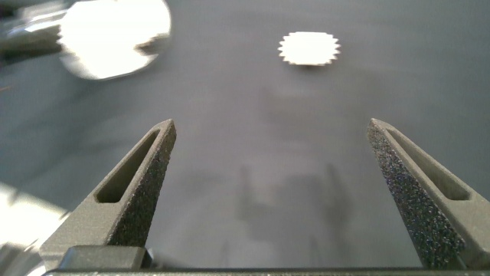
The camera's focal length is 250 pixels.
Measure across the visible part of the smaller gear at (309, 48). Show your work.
Real size: about 7.3 cm
Opposite edges: (280, 47), (337, 50)
Apparent size = sqrt((337 - 280)^2 + (50 - 47)^2) = 57 px
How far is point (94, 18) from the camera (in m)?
0.39
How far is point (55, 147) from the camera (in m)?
0.38
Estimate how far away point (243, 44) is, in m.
0.34
